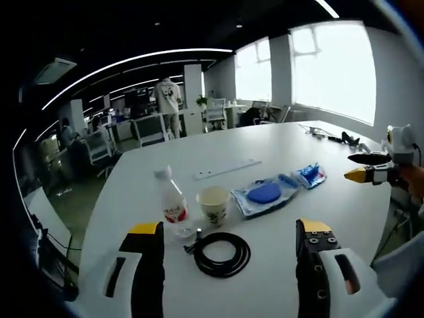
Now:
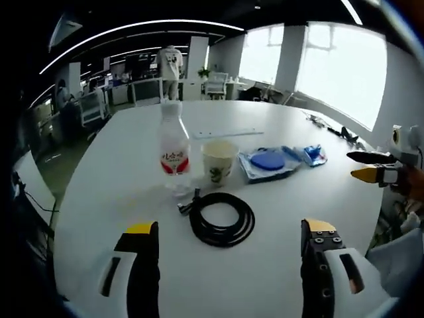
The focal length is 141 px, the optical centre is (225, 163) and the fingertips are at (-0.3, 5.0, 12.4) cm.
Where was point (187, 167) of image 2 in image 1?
[186, 217]
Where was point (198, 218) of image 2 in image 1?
[201, 256]
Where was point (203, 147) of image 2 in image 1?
[198, 196]
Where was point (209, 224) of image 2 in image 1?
[210, 260]
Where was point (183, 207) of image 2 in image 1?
[187, 248]
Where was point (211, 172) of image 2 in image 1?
[208, 216]
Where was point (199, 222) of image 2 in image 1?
[202, 259]
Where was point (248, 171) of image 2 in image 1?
[244, 208]
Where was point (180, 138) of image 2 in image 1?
[175, 196]
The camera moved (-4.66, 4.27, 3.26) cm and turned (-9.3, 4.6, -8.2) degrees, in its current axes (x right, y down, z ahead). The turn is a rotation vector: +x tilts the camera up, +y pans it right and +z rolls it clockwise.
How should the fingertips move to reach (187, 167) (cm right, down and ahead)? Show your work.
In image 1: (186, 217)
Lens distortion: too large to triangulate
Depth by eye ≈ 23.0 cm
Right of the camera ≈ -6.5 cm
Down from the camera ≈ 0.8 cm
From the fingertips = (right, down, depth) - fingertips = (-6.5, 0.8, 23.0) - (-0.3, 5.0, 12.4) = (-6.2, -4.2, 10.6) cm
Between the fingers? no
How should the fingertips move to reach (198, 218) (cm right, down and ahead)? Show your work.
In image 1: (201, 256)
Lens distortion: too large to triangulate
Depth by eye ≈ 21.9 cm
Right of the camera ≈ -4.5 cm
Down from the camera ≈ 9.3 cm
From the fingertips = (right, down, depth) - fingertips = (-4.5, 9.3, 21.9) - (-0.3, 5.0, 12.4) = (-4.2, 4.3, 9.5) cm
Between the fingers? no
